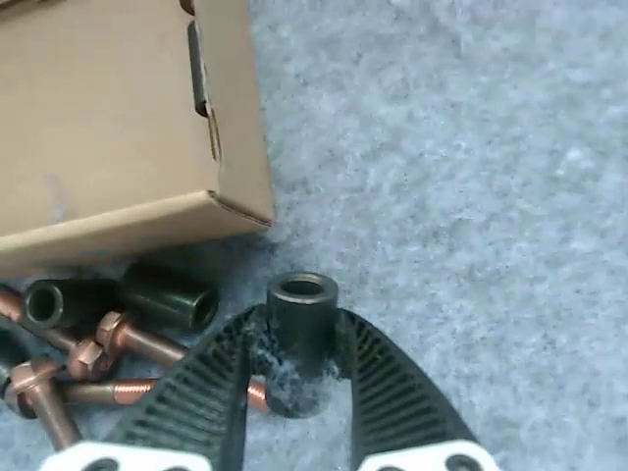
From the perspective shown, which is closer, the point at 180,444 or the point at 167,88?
the point at 180,444

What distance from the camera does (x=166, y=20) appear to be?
19.6 centimetres

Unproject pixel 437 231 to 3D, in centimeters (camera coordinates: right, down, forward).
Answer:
(4.0, -0.2, 15.7)

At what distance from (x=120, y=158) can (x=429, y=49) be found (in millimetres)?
135

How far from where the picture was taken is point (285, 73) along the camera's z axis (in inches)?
7.08

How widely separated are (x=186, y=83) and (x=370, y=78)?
0.079 metres

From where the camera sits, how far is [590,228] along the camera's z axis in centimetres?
14.5

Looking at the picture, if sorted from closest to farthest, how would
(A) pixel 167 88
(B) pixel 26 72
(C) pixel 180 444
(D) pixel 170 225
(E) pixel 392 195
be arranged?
(C) pixel 180 444 < (D) pixel 170 225 < (E) pixel 392 195 < (A) pixel 167 88 < (B) pixel 26 72

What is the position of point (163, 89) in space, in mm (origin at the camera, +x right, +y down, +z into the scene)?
(-70, -63, 192)

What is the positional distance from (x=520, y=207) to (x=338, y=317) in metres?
0.079

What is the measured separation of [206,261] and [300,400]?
0.085 meters

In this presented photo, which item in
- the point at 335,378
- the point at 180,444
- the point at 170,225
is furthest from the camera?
the point at 170,225

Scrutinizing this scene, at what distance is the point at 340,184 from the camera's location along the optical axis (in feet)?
0.552

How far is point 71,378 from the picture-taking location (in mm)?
177

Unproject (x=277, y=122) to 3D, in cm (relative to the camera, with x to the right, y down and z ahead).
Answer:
(-1.9, -4.6, 17.8)

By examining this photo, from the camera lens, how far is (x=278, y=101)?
0.588ft

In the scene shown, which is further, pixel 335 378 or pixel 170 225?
pixel 170 225

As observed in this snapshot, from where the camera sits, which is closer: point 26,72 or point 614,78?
point 614,78

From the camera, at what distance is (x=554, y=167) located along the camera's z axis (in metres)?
0.150

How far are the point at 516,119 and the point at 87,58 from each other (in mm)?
187

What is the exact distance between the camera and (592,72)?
150 mm

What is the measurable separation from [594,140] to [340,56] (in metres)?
0.096

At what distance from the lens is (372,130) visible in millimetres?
168
